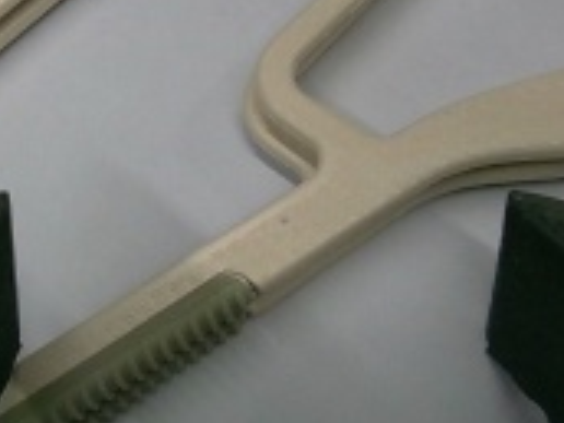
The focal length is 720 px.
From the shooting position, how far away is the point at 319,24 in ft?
0.416

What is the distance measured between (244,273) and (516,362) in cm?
3.9

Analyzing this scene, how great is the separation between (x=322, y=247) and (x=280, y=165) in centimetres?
1.8

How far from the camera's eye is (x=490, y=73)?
4.89 inches

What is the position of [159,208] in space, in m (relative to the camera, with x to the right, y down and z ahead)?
(-0.021, -0.001, 0.118)

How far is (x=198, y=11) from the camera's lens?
135 mm

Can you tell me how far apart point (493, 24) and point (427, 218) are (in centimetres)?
3.9

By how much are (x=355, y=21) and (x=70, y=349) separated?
0.248ft

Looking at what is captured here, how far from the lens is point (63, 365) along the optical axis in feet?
0.333

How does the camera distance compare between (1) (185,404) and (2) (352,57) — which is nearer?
(1) (185,404)

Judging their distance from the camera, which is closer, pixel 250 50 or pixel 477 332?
pixel 477 332

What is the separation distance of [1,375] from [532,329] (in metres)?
0.063

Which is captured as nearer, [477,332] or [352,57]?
[477,332]

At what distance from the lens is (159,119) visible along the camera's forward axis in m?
0.126

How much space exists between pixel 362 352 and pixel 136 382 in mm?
33

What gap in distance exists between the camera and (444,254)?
0.368 feet

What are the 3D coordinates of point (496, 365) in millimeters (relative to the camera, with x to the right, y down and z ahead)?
(30, 22, 105)

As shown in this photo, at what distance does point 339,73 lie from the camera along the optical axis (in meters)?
0.126

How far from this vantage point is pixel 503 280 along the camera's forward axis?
8.8 cm

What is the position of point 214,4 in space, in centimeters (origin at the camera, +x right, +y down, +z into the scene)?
(-1.3, -4.0, 13.5)

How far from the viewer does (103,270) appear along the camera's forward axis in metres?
0.115
